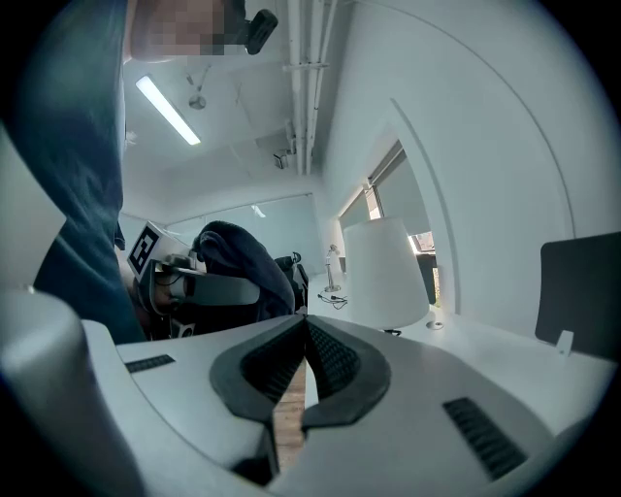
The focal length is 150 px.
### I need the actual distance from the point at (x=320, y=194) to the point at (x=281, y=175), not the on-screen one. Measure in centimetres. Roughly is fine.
Approx. 96 centimetres.

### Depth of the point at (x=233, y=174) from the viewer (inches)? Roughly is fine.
Approx. 117 inches.

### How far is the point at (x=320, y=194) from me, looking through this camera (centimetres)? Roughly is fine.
Approx. 304 centimetres.

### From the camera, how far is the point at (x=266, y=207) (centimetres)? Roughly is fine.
Approx. 302 centimetres.

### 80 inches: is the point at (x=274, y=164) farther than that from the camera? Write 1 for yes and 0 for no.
1

